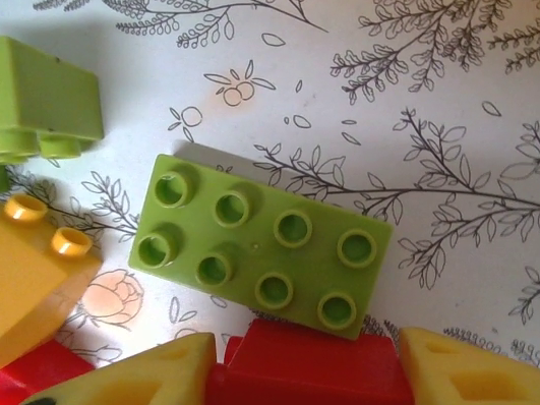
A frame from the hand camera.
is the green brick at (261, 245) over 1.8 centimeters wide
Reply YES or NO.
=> YES
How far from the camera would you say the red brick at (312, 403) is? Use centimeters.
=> 7.6 centimeters
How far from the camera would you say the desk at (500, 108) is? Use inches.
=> 4.1 inches
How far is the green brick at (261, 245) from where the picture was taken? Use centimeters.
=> 10.0 centimeters
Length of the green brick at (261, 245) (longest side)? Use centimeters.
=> 6.3 centimeters
